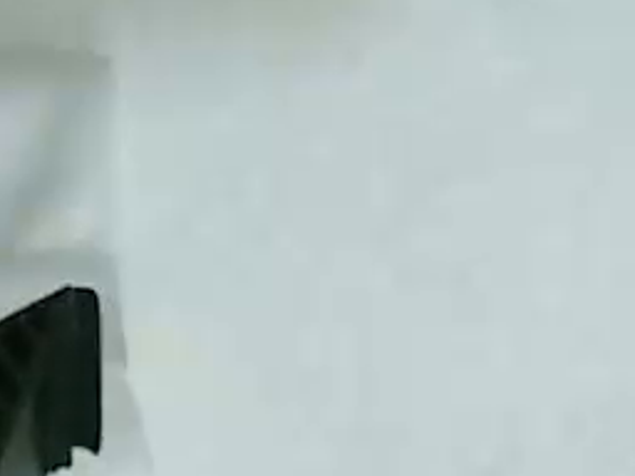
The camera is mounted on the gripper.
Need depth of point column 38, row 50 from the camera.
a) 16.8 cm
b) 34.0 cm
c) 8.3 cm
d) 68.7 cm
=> a
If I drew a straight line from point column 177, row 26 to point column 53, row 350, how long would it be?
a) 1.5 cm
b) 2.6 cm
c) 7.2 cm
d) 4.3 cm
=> c
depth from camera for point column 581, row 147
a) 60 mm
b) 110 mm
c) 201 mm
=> c
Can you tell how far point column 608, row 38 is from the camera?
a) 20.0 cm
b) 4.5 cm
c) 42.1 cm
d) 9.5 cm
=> a
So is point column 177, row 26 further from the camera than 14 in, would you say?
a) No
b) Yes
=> a
